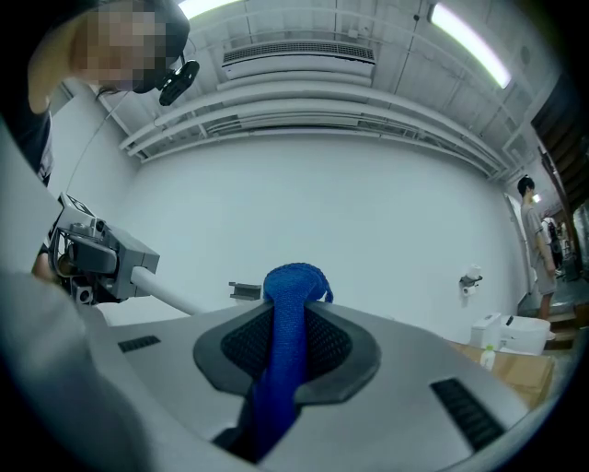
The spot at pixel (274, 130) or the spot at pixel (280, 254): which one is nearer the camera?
The spot at pixel (280, 254)
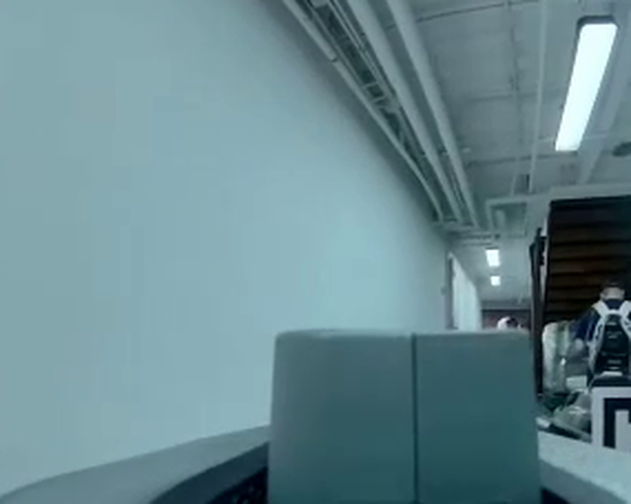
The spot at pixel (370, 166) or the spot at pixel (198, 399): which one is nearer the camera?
The spot at pixel (198, 399)
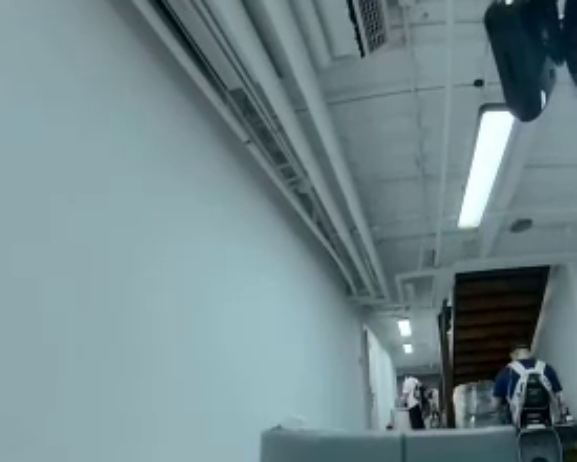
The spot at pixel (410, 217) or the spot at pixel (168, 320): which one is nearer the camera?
The spot at pixel (168, 320)
